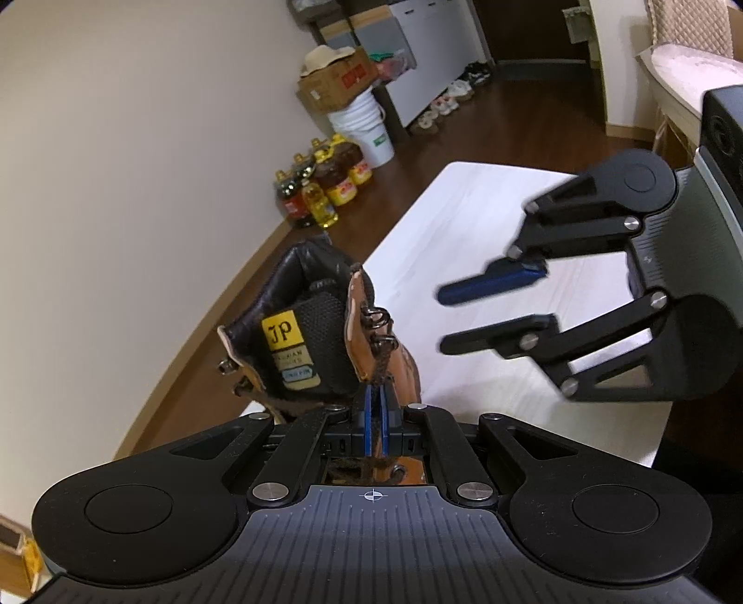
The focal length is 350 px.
If the left arm grips the yellow tongue tag @ <292, 359> across its width and the right arm grips the cardboard box @ <329, 88> the same way, which arm's gripper is open wider, right arm or left arm? right arm
Could the robot's hand more easily wrap fully around the cardboard box @ <329, 88> than around the yellow tongue tag @ <292, 359>? no
